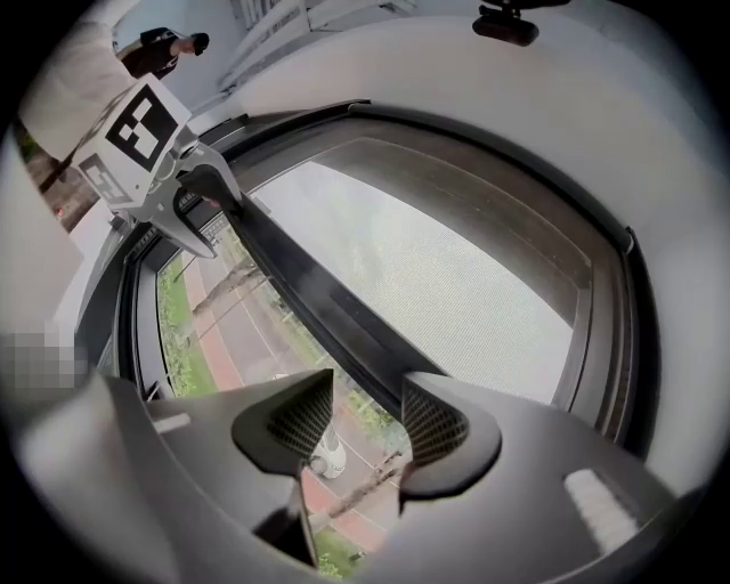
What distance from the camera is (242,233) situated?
158 mm
